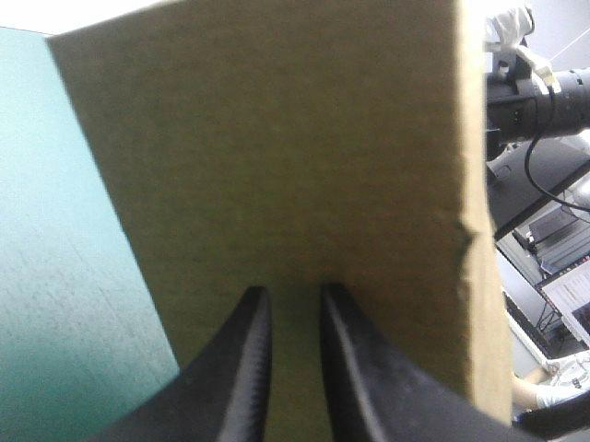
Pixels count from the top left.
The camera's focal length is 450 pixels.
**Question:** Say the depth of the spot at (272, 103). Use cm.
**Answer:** Approx. 11.0 cm

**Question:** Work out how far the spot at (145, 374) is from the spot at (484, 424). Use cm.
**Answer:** Approx. 36.6 cm

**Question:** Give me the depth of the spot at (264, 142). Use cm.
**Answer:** Approx. 11.4 cm

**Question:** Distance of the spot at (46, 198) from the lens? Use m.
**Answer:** Approx. 0.430 m

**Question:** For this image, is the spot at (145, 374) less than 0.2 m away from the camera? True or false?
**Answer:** False

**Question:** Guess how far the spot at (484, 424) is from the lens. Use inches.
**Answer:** Approx. 2.4 in

